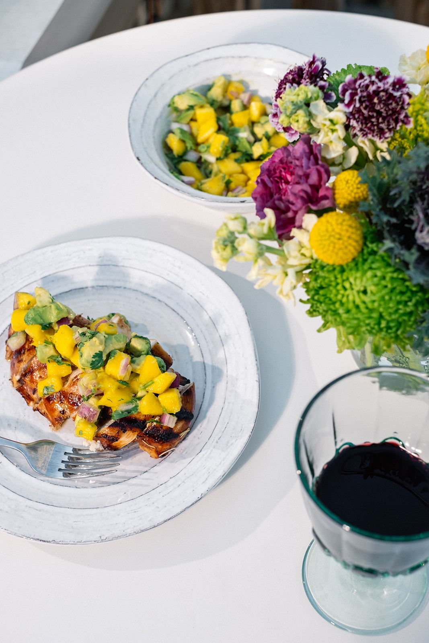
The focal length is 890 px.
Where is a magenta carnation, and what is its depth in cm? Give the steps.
Pixel: (292, 185)
Opposite edges: (277, 234), (310, 140)
Size in the image = sqrt((310 - 277)**2 + (234 - 140)**2) = 100 px
Physical size ~ 7.7 cm
Depth = focal length * physical size / size in the image = 890 * 7.7 / 100 = 68.5 cm
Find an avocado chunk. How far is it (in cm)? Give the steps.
Pixel: (46, 310)
Opposite edges: (27, 310), (71, 310)
Size in the image = 71 - 27 = 44 px
Physical size ~ 4.3 cm
Depth = focal length * physical size / size in the image = 890 * 4.3 / 44 = 87.0 cm
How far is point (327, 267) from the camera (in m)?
0.666
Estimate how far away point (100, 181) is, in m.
1.068
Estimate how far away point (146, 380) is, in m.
0.832
